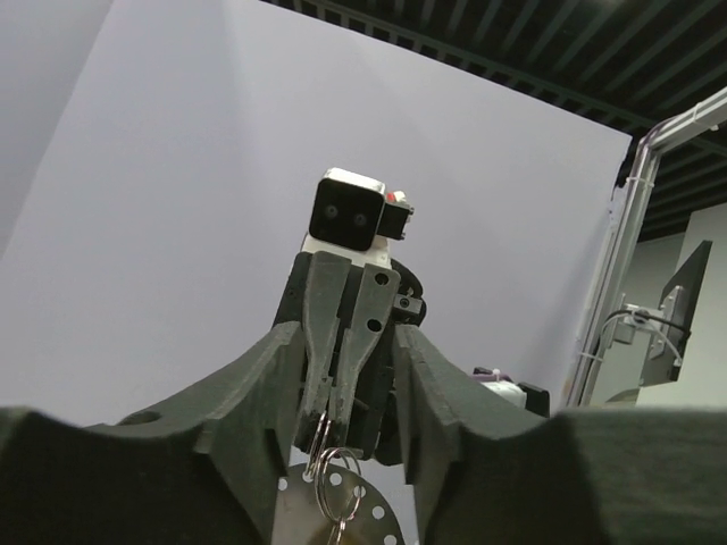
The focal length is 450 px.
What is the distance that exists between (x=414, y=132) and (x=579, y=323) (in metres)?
0.46

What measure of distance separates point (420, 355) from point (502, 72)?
3740 mm

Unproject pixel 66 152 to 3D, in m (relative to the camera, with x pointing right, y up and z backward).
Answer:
(-0.553, 0.230, -0.809)

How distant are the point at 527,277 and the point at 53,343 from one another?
85.8 cm

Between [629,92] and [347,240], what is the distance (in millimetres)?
3825

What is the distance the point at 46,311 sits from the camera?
30.97 inches

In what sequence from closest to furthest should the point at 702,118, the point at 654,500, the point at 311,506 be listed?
the point at 654,500, the point at 311,506, the point at 702,118

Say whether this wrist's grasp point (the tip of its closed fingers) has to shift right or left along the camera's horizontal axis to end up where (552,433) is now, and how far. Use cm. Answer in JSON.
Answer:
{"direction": "right", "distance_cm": 2.1}

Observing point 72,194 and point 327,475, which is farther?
point 72,194

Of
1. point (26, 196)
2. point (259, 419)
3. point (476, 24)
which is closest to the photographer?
point (259, 419)

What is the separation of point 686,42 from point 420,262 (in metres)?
3.02

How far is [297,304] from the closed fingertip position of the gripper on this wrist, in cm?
9.8

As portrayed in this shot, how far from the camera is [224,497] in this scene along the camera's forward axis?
6.9cm

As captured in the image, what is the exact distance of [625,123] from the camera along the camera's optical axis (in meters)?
3.41

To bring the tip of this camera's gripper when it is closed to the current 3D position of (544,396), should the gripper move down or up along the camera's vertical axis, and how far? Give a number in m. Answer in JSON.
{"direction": "down", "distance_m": 0.114}

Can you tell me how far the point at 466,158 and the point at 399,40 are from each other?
9.307ft

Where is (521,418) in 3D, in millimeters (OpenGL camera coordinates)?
(25, -23, -72)

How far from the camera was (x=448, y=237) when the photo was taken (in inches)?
31.95

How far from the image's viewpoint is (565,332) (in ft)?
2.65

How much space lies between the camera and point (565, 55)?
3.14 meters

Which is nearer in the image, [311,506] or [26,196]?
[311,506]

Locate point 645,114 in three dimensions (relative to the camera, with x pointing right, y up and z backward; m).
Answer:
(2.139, 1.260, -3.381)

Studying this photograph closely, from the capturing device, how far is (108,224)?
80.2 cm

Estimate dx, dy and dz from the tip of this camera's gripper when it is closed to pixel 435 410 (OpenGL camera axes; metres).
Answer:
(0.019, -0.004, 0.072)

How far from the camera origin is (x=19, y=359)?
0.78 meters

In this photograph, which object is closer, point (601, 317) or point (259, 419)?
point (259, 419)

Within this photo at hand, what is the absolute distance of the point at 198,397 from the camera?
3.29 inches
